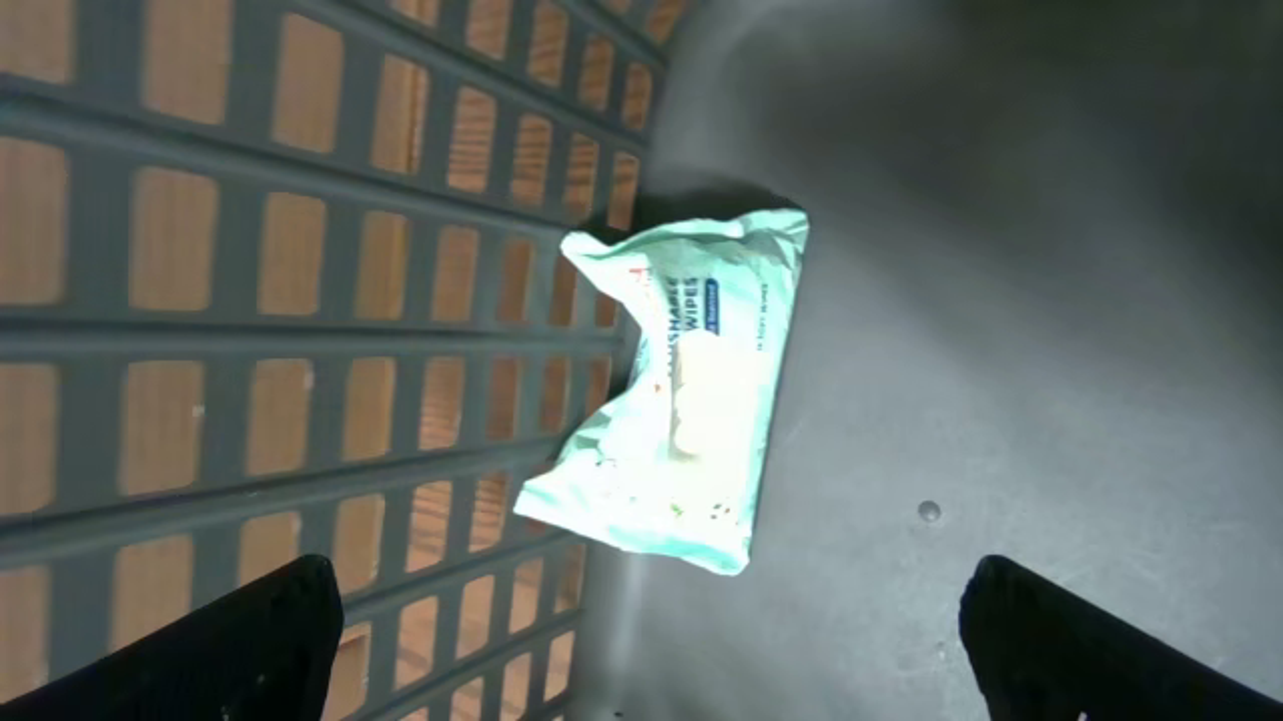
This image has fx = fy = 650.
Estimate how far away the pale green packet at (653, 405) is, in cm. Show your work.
True span ≈ 11.2 cm
Edges: (627, 549), (688, 221)
Apparent span = √((688 - 627)² + (549 - 221)²) = 334 px
Distance = focal length × true span / apparent span = 650 × 11.2 / 334 = 21.8 cm
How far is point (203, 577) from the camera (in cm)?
13.7
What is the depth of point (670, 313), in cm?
20.3
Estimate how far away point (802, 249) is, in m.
0.224
